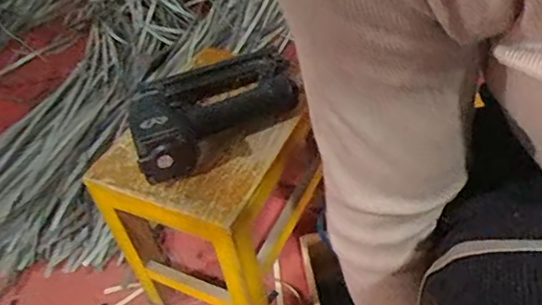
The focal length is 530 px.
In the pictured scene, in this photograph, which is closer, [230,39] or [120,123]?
[120,123]

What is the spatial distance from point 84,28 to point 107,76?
232 mm

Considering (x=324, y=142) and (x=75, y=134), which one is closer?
(x=324, y=142)

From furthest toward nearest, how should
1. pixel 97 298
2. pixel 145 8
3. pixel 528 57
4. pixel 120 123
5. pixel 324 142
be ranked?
pixel 145 8 → pixel 120 123 → pixel 97 298 → pixel 324 142 → pixel 528 57

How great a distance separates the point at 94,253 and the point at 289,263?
12.49 inches

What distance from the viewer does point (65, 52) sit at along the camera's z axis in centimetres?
130.3

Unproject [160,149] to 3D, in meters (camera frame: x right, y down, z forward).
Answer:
(-0.118, -0.003, 0.565)

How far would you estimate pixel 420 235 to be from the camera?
0.352m

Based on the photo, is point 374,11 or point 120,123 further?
point 120,123

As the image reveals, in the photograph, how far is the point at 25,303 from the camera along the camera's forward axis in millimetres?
818

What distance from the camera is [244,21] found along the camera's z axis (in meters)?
1.315

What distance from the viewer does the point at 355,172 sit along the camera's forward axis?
0.314 m

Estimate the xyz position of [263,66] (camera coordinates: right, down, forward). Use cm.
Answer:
(-1.0, -11.4, 70.0)

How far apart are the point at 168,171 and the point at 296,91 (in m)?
0.182

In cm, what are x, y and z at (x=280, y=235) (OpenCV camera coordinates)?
(1.2, 10.7, 68.5)

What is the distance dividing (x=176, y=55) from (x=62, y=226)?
477 mm

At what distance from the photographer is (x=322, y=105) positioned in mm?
296

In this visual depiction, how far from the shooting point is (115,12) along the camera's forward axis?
1265mm

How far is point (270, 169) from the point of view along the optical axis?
1.962 ft

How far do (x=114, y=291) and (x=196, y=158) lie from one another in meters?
0.350

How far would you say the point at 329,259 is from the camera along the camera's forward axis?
75.9cm

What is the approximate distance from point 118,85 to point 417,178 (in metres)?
0.926

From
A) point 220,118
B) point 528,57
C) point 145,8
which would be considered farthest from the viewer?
point 145,8
